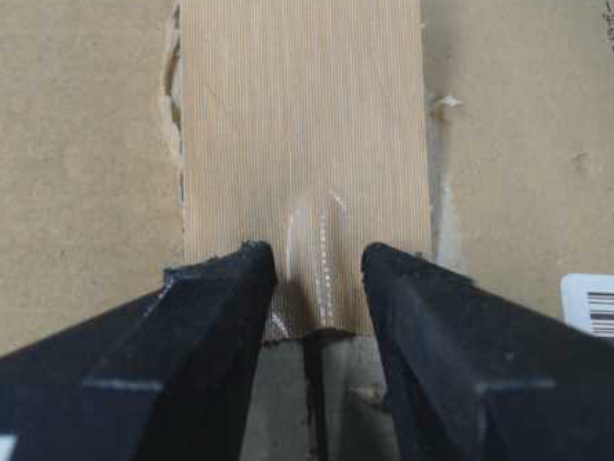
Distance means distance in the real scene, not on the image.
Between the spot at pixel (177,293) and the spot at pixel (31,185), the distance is 6.9 cm.
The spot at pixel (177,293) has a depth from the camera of 12.6 cm.
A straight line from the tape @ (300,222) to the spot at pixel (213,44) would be 4.0 cm long.
